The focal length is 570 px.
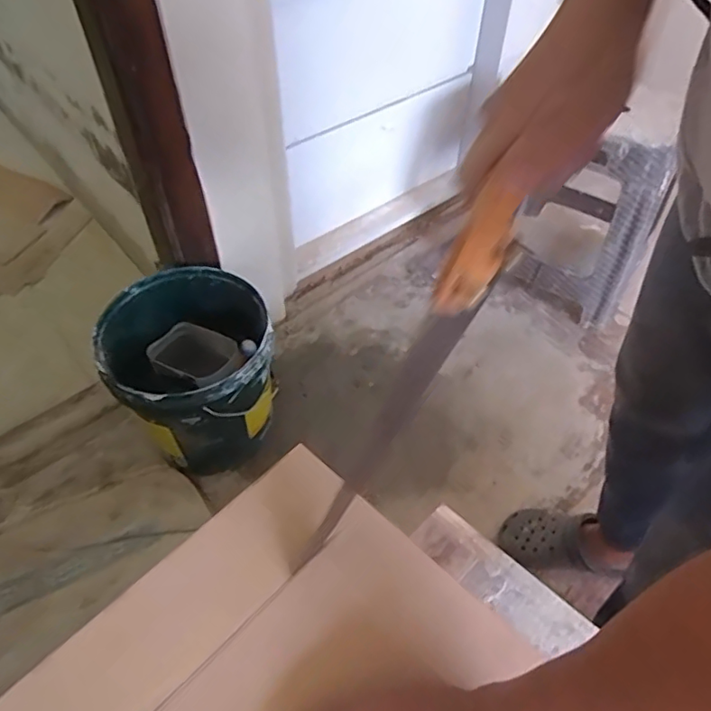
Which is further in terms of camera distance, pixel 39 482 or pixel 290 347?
pixel 290 347

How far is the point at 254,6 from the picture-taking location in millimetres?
920

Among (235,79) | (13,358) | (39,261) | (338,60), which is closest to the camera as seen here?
(235,79)

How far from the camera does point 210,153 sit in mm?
991

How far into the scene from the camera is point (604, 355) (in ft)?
4.468

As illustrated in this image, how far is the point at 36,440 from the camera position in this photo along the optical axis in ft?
3.974

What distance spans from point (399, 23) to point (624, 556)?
3.977 feet

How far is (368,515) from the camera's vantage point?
46.7 cm

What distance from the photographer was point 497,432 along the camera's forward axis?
1.237 metres

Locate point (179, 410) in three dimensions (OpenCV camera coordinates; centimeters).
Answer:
(-29.1, 9.1, 93.8)

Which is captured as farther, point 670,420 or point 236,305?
point 236,305

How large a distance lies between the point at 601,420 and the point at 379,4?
3.381 feet

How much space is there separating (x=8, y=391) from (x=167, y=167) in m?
0.788

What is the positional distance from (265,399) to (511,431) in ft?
1.764

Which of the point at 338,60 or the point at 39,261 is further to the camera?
the point at 39,261

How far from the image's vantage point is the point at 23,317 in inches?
58.53

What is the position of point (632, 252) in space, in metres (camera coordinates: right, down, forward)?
(0.627, -0.234, 1.291)

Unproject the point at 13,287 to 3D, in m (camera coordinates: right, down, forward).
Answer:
(-0.918, -0.183, 1.531)

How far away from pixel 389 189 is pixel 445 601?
1.303 metres

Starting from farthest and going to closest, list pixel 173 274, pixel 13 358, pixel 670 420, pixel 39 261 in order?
pixel 39 261
pixel 13 358
pixel 173 274
pixel 670 420

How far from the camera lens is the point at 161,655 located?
39.6 cm

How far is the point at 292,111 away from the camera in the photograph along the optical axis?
48.42 inches

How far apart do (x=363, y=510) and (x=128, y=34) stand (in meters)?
0.758
